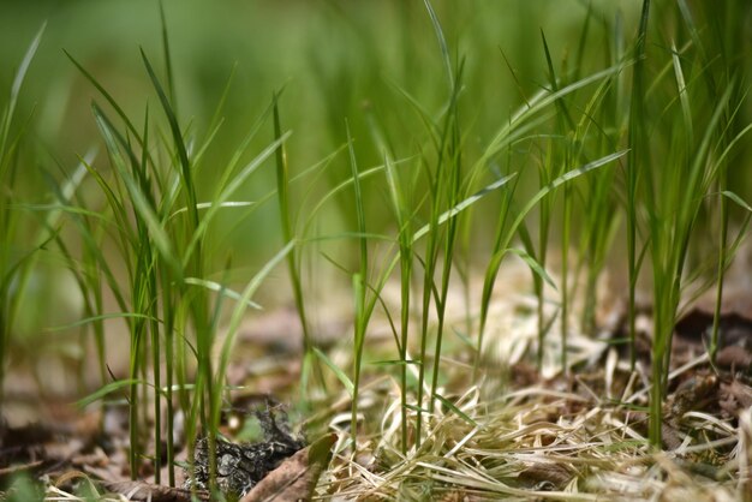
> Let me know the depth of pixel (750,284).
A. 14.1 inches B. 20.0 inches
B. 20.0 inches
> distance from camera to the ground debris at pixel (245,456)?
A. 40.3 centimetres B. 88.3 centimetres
A. 40.3 centimetres
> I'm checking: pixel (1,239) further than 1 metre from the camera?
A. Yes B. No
B. No
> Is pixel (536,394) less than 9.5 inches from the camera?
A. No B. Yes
A. No
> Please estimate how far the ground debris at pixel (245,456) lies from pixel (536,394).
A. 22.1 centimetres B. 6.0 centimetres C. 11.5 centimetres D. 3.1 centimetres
C. 11.5 centimetres
